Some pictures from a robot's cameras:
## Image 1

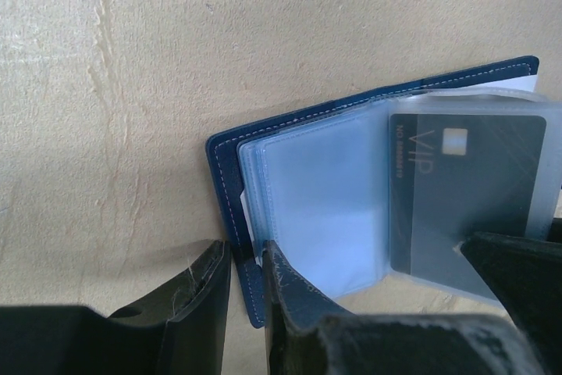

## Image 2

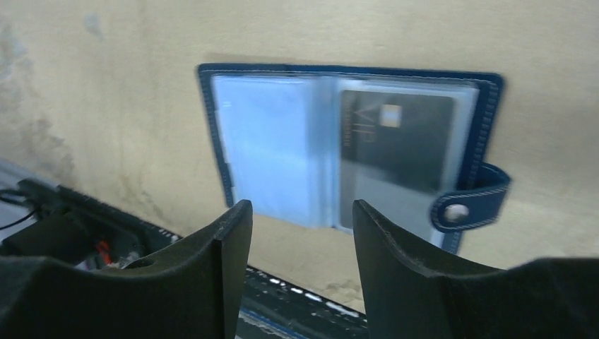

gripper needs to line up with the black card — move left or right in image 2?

right

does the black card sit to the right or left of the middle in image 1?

right

